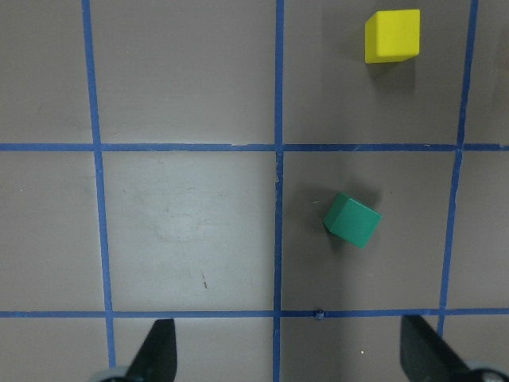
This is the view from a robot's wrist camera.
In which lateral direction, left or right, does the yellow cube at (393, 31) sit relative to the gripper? Going by the photo, right.
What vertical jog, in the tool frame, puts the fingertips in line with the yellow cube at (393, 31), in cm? The gripper should go 20.9 centimeters up.
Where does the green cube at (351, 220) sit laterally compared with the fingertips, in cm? Approximately 10.1 centimeters to the right.
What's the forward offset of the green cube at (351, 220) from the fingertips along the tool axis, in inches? About 11.6 inches.
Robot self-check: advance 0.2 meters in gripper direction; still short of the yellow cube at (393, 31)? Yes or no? yes
